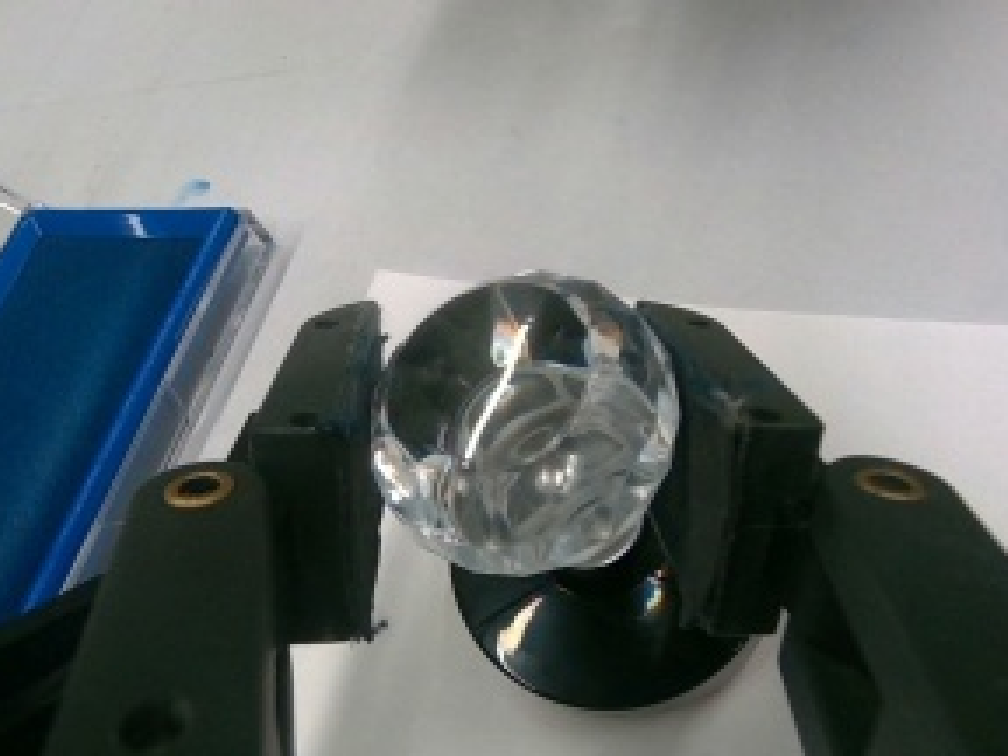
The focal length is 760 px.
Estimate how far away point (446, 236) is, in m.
0.184
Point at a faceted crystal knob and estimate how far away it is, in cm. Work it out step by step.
Pixel: (526, 411)
Edges: (376, 423), (677, 423)
Size in pixels = 677 - 376 = 301 px
Real size ~ 2.9 cm
Depth = focal length * real size / size in pixels = 760 * 2.9 / 301 = 7.3 cm
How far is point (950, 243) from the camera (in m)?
0.137
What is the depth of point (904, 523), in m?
0.062
